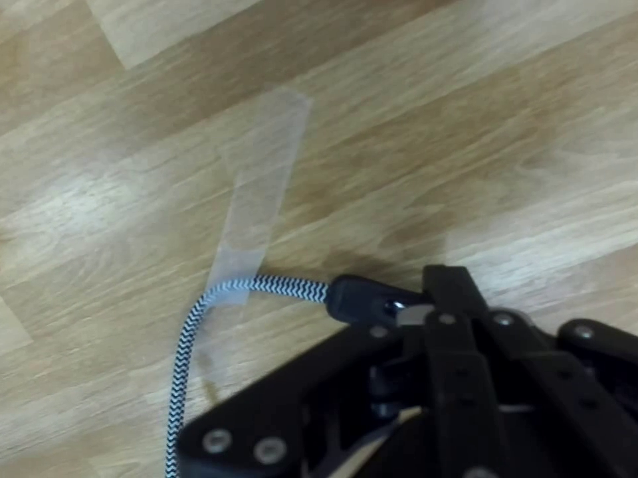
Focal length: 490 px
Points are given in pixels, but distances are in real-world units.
**Measure how far the spot at (479, 318) and the spot at (297, 447) are from each other.**
around 6.3 centimeters

**the spot at (472, 142) vs the spot at (297, 447), which is further away**
the spot at (472, 142)

**delta depth the spot at (156, 206) vs the spot at (403, 89)?**
around 2.8 centimeters

**depth check: the spot at (613, 182) vs the spot at (479, 318), which is farther**
the spot at (613, 182)

**How far is the black inline switch @ (357, 301) from where the picture was taken?**
around 17.5 centimeters

**Distance, the black inline switch @ (357, 301) to the spot at (403, 89)?**
around 7.5 centimeters

**Please tell me the depth of the spot at (458, 386) as seen from the camera.**
around 9.1 centimeters

